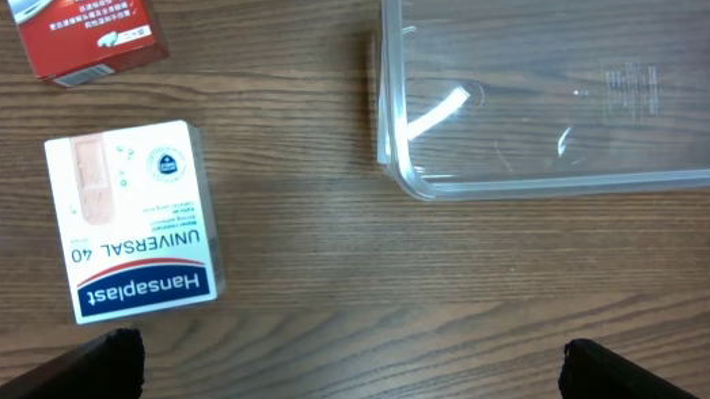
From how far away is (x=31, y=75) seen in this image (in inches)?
10.84

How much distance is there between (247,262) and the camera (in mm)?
294

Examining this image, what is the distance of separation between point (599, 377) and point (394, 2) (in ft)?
0.589

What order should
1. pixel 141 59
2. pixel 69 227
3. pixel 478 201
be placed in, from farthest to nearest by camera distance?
pixel 478 201 > pixel 141 59 > pixel 69 227

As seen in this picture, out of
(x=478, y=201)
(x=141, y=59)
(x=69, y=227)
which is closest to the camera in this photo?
(x=69, y=227)

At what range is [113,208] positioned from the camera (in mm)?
250

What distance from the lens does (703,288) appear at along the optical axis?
334 millimetres

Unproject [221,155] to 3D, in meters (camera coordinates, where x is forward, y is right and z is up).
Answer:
(0.290, -0.088, 0.029)

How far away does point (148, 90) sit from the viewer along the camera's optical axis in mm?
284

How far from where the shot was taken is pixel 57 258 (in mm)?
279

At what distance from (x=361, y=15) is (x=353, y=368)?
0.242 meters

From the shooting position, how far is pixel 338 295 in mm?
301

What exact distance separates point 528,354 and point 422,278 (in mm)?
98

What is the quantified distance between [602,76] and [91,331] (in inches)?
15.51

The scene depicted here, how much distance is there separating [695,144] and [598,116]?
8.2 centimetres

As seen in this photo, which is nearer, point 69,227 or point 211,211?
point 69,227

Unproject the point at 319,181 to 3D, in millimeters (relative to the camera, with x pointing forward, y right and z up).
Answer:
(298, -24, 12)

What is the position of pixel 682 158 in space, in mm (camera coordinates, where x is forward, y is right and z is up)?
(329, 245, 31)

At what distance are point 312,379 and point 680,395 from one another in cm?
26.2

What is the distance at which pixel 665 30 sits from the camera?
326mm

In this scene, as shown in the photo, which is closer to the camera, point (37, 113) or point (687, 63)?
point (37, 113)

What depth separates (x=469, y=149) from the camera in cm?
31.0

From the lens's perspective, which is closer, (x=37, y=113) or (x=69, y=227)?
(x=69, y=227)
